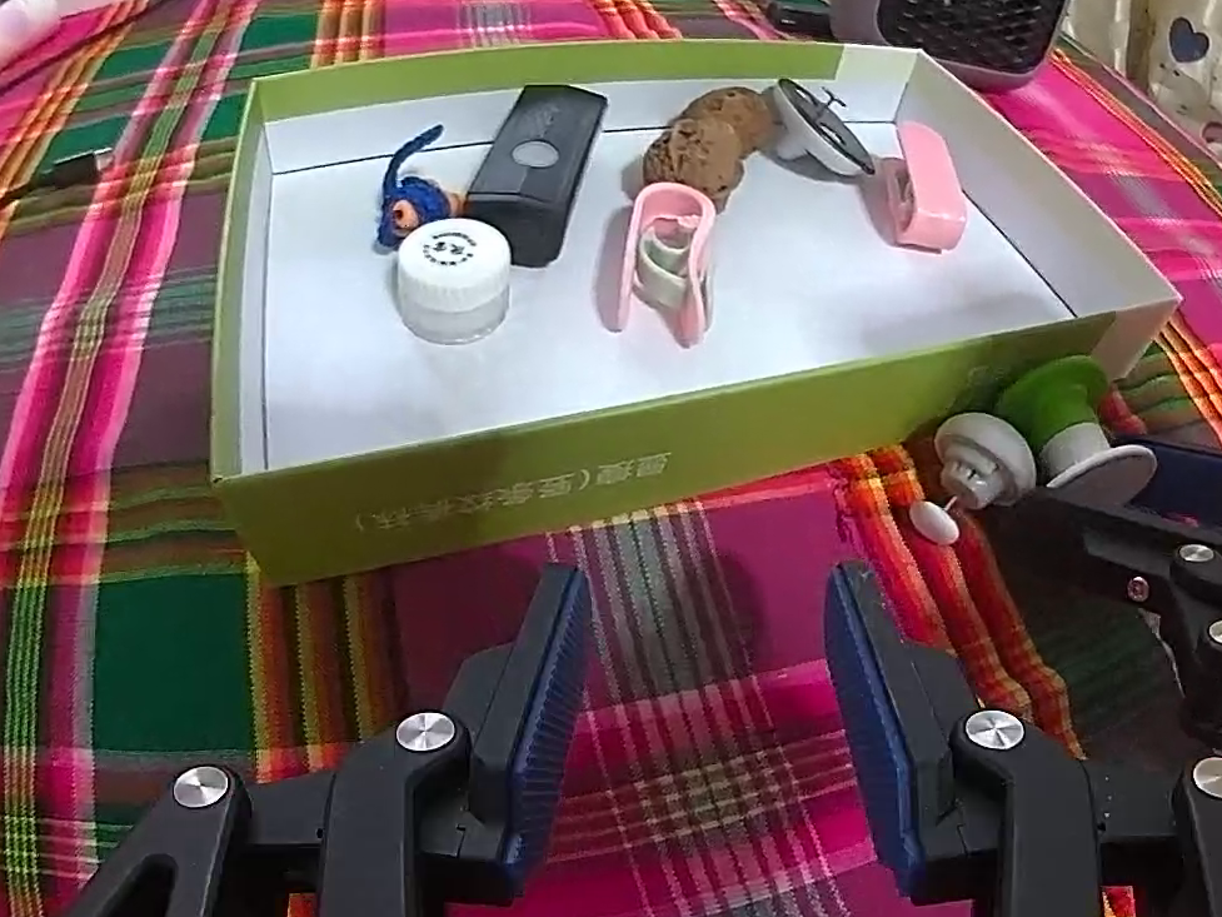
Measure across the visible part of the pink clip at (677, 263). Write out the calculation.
Physical size ≈ 2.2 cm
Edge pixels: (624, 257), (709, 268)
Size in pixels = √((709 - 624)² + (268 - 257)²) = 86 px
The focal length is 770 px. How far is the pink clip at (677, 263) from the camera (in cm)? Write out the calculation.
Depth = focal length × physical size / size in pixels = 770 × 2.2 / 86 = 19.7 cm
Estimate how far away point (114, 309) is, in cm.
16.5
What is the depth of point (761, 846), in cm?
11.8
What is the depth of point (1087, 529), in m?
0.144
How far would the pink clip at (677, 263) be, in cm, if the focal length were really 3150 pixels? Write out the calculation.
Depth = focal length × physical size / size in pixels = 3150 × 2.2 / 86 = 80.6 cm
